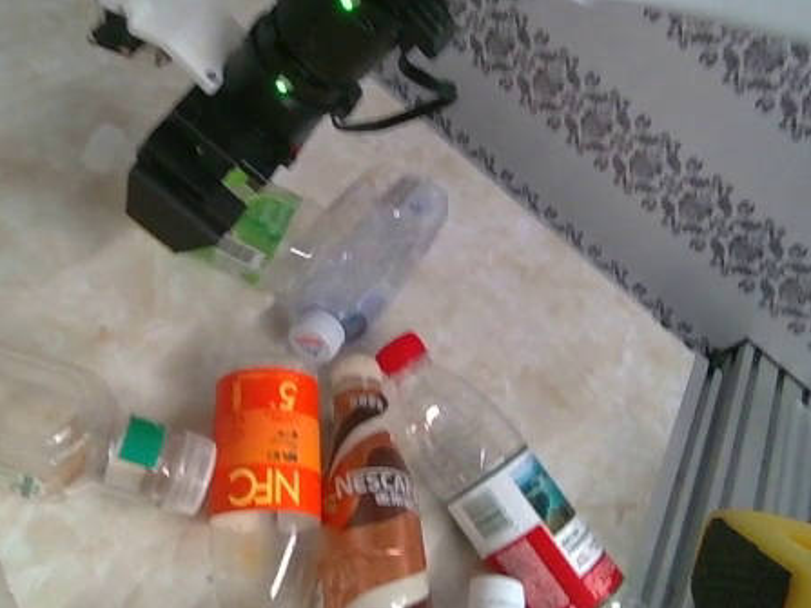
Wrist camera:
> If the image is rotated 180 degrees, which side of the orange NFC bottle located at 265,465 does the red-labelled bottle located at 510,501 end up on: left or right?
Left
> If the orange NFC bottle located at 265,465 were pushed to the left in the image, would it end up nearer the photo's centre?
No
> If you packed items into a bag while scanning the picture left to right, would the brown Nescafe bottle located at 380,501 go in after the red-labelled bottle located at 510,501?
No
